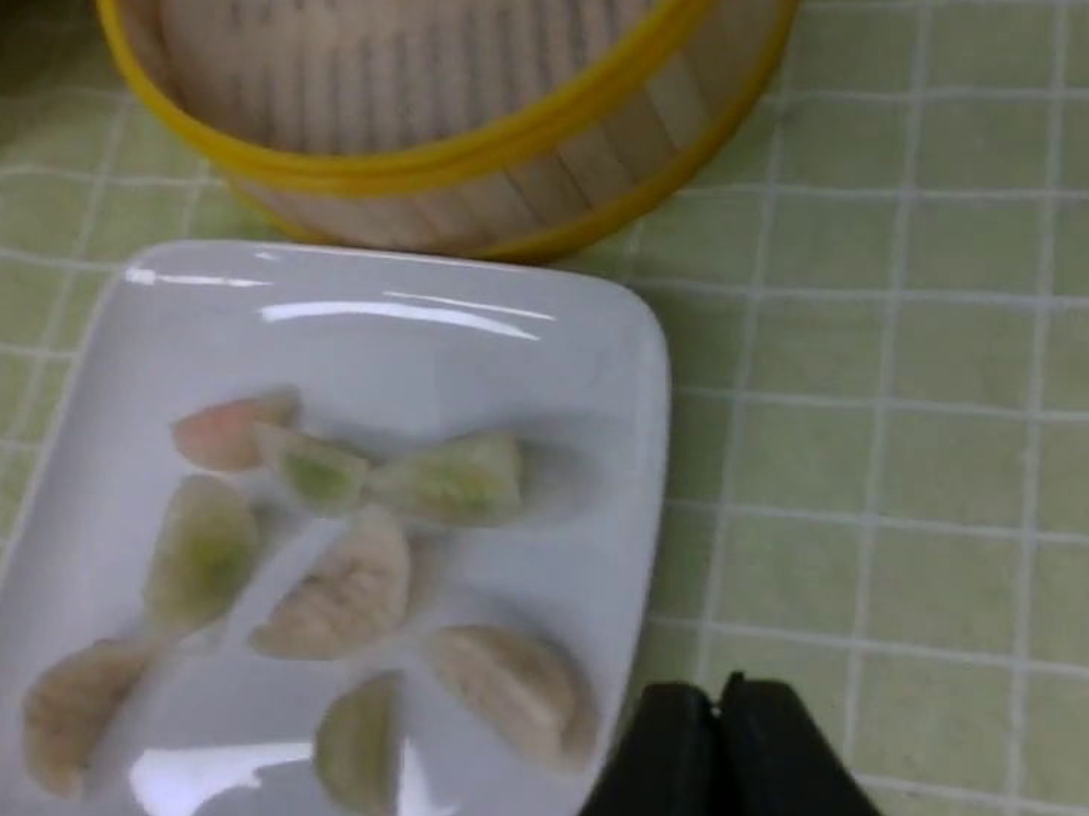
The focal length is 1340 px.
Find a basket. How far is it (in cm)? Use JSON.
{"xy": [494, 154], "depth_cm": 43.1}
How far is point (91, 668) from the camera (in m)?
0.456
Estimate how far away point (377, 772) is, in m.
0.417
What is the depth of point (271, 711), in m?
0.444
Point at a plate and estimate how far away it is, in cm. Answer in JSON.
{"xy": [434, 350], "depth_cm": 47.6}
